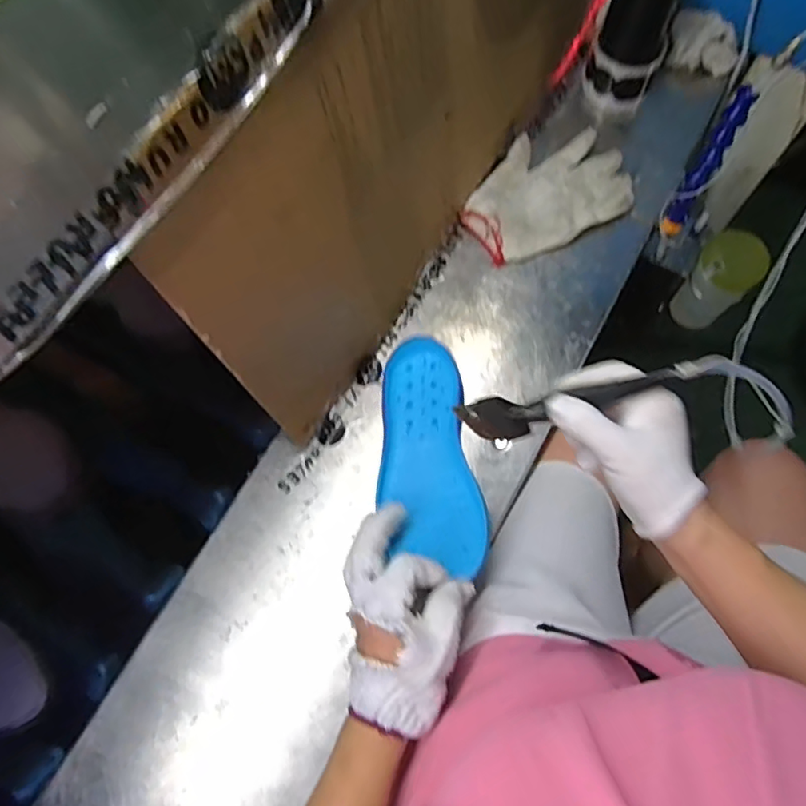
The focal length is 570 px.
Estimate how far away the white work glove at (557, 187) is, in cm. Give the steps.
Opposite edges: (465, 230), (618, 150)
Real size ≈ 19.7 cm
Apparent size = √((618 − 465)² + (230 − 150)²) = 173 px
Distance from the camera = focal length × real size / apparent size = 570 × 19.7 / 173 = 64.9 cm
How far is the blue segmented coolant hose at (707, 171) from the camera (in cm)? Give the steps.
Opposite edges: (751, 86), (663, 238)
Real size ≈ 18.4 cm
Apparent size = √((751 − 663)² + (238 − 86)²) = 176 px
Distance from the camera = focal length × real size / apparent size = 570 × 18.4 / 176 = 59.6 cm
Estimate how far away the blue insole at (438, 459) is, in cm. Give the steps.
Opposite edges: (406, 340), (453, 579)
Real size ≈ 22.2 cm
Apparent size = √((453 − 406)² + (579 − 340)²) = 244 px
Distance from the camera = focal length × real size / apparent size = 570 × 22.2 / 244 = 51.9 cm
